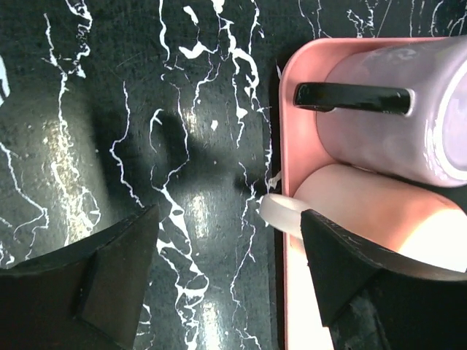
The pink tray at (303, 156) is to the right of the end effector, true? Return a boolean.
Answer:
true
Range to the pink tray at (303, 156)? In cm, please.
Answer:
22.0
